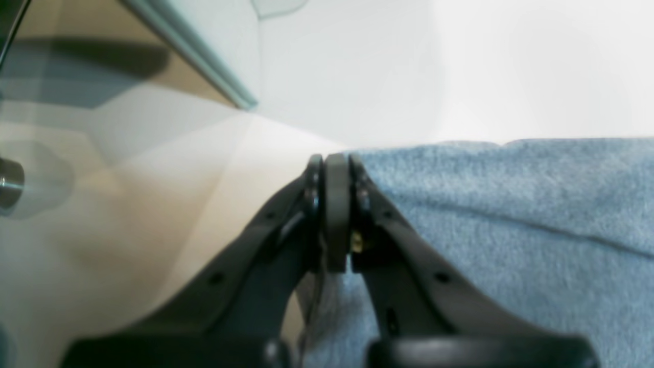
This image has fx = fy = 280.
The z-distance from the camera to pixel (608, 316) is 195 millimeters.
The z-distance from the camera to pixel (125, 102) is 291 millimeters.
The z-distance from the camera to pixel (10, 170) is 287 millimeters.
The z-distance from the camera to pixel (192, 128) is 274 millimeters.
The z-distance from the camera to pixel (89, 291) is 266 millimeters.
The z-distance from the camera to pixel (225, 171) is 263 millimeters.
